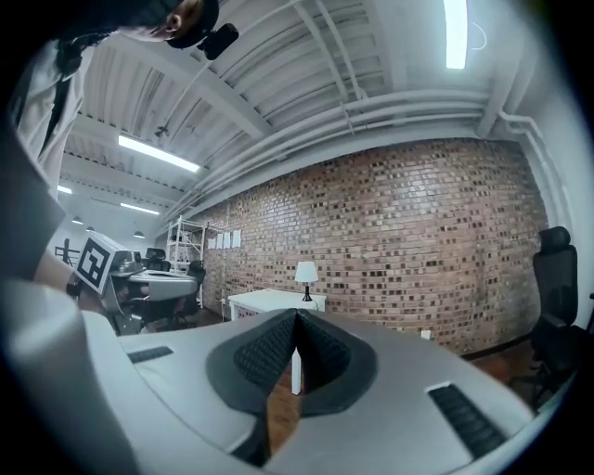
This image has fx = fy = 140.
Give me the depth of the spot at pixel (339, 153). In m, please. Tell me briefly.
The spot at pixel (339, 153) sits 1.520 m from the camera.
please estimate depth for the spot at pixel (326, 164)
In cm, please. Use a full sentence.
The estimated depth of the spot at pixel (326, 164) from the camera is 159.1 cm.
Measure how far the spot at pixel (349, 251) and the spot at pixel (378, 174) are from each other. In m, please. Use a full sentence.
The real-world distance between the spot at pixel (349, 251) and the spot at pixel (378, 174) is approximately 0.864 m.
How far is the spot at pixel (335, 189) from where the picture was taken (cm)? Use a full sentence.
Relative to the camera, the spot at pixel (335, 189) sits at a depth of 148.7 cm.
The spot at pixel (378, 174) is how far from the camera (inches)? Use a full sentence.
Looking through the camera, the spot at pixel (378, 174) is about 50.0 in away.
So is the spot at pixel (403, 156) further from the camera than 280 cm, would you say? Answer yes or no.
no
